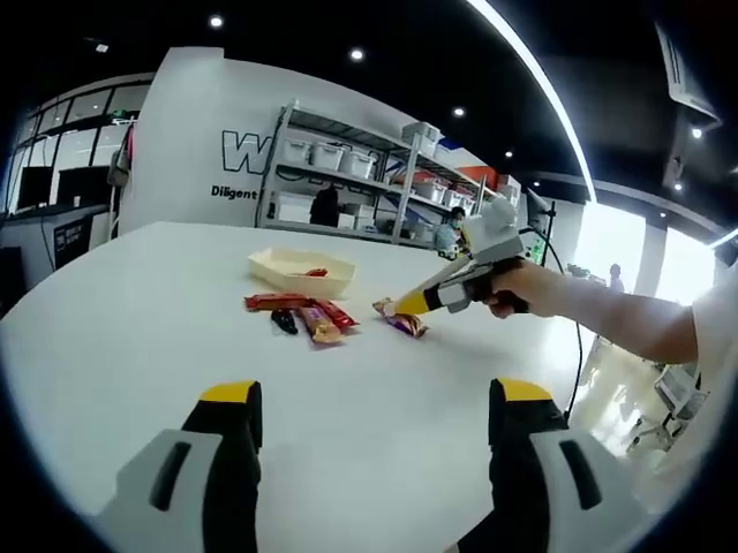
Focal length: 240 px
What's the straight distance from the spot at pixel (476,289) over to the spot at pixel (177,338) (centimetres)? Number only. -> 33.7
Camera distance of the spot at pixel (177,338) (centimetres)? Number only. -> 17.6
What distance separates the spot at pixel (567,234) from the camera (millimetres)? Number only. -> 3809
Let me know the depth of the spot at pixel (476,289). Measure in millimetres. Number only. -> 277
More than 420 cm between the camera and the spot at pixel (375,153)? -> No.
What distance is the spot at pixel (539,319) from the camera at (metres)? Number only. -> 0.514
